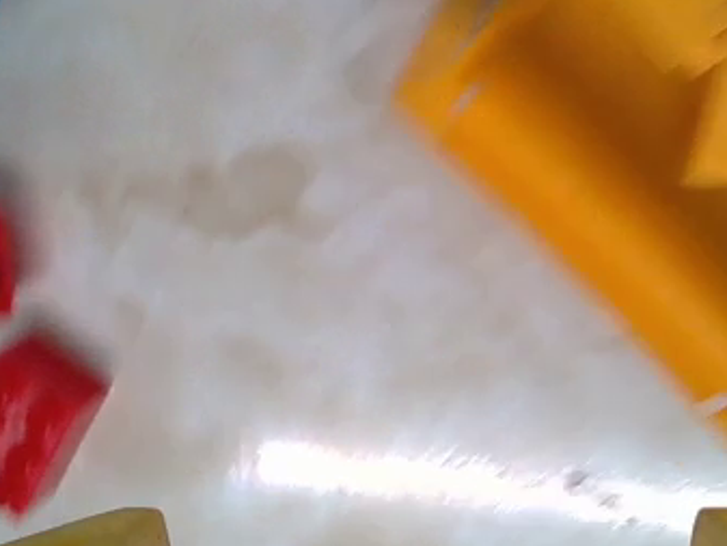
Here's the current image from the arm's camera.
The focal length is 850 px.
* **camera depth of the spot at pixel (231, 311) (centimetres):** 26
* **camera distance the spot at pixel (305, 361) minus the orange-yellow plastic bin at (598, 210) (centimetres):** 8
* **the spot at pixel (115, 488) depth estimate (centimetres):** 29
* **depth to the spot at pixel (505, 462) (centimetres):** 25
